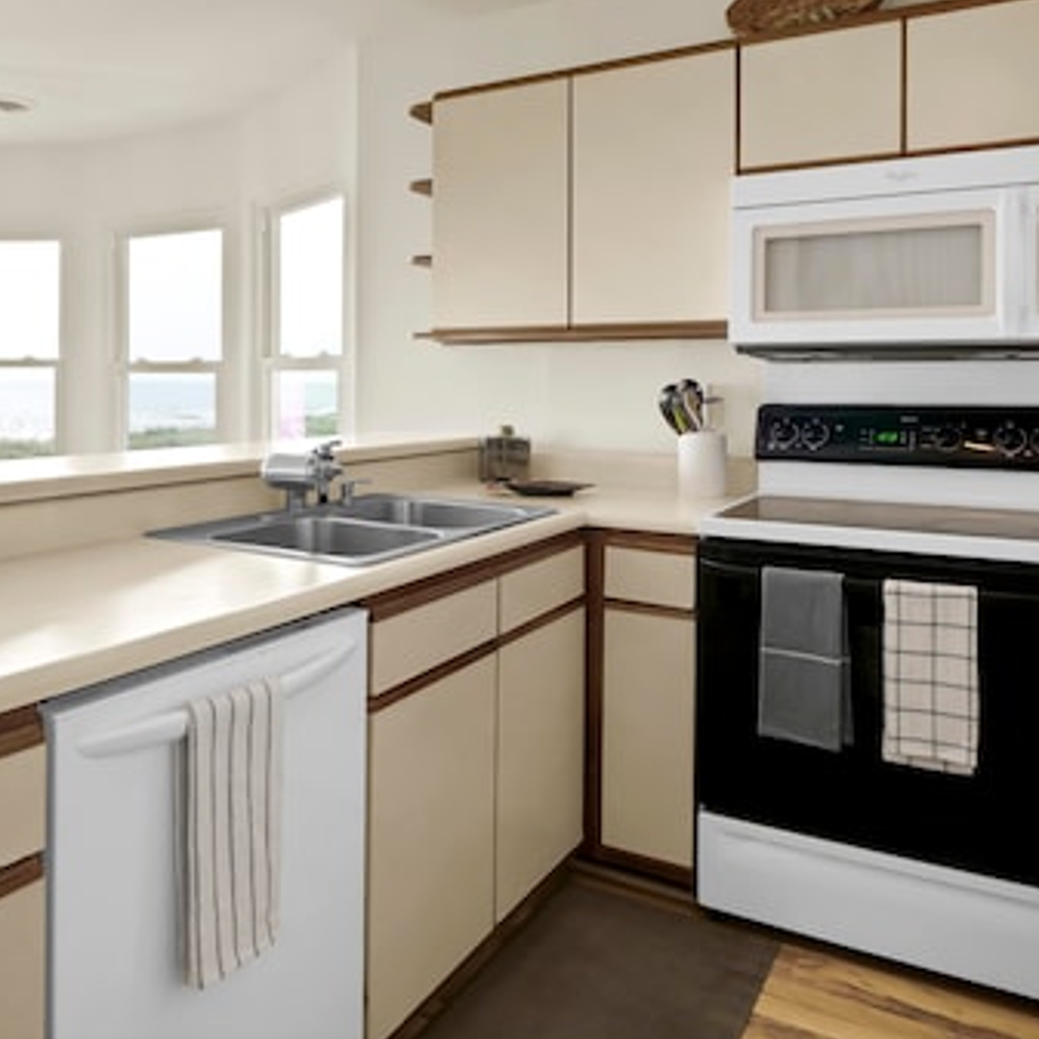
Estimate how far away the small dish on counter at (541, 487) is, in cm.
283.9
